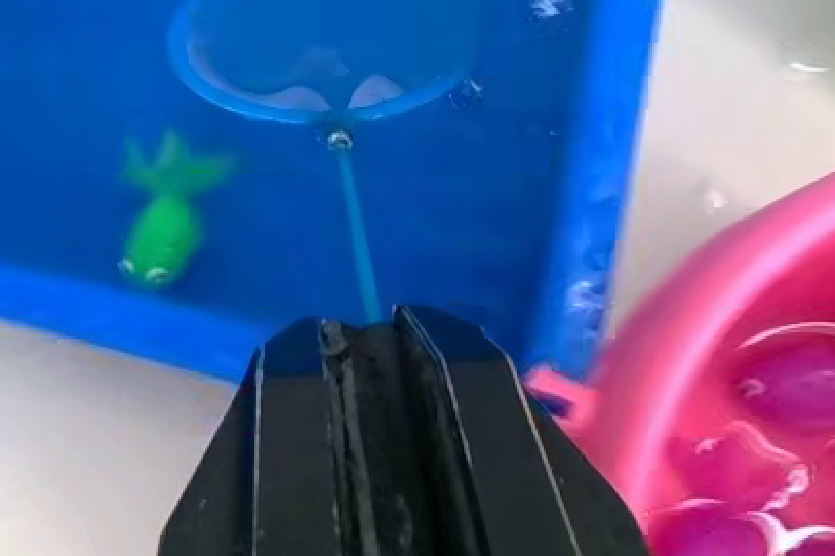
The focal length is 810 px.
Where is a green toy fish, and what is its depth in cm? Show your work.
Pixel: (167, 232)
Opposite edges: (127, 274), (184, 145)
Span in the image = sqrt((184 - 127)^2 + (274 - 145)^2) = 141 px
Actual span ≈ 3.5 cm
Distance = focal length * actual span / span in the image = 810 * 3.5 / 141 = 20.1 cm
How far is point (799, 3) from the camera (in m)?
0.196
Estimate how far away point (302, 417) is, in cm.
6.7
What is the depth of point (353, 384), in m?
0.076
